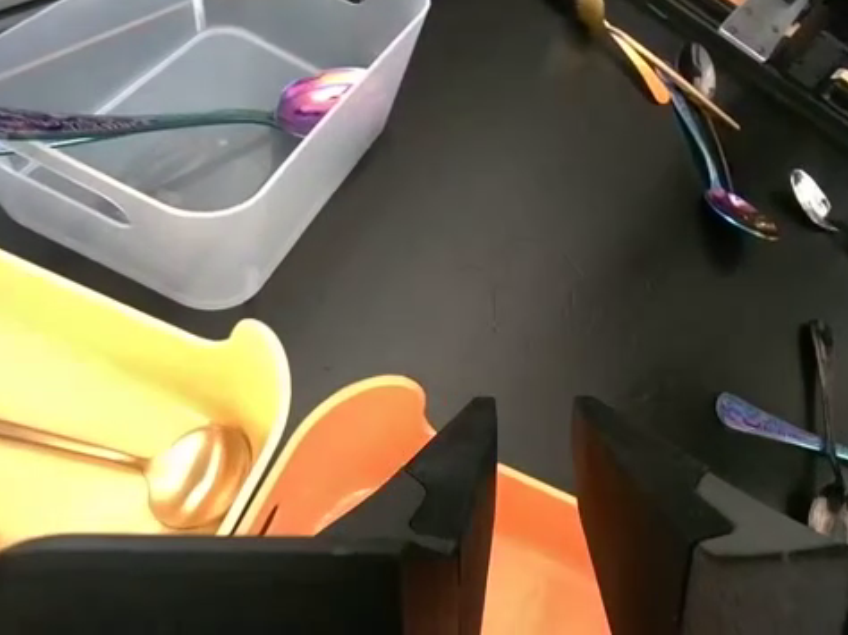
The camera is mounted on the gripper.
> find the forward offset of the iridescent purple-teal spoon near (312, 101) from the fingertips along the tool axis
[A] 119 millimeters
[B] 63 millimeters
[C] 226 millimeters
[C]
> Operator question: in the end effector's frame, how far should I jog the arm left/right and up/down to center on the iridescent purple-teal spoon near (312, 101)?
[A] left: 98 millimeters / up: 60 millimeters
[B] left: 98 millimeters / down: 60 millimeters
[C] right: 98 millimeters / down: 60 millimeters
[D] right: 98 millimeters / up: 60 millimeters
[A]
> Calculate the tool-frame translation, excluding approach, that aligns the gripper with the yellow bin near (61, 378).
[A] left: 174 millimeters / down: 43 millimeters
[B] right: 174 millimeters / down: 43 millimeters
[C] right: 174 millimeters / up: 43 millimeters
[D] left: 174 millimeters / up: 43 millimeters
[A]
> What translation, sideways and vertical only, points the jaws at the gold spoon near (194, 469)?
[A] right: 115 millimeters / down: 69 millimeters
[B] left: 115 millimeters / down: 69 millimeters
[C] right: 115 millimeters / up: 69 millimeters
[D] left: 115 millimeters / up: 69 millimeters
[B]
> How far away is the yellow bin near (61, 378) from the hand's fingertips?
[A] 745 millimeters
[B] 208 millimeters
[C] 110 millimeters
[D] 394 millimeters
[B]
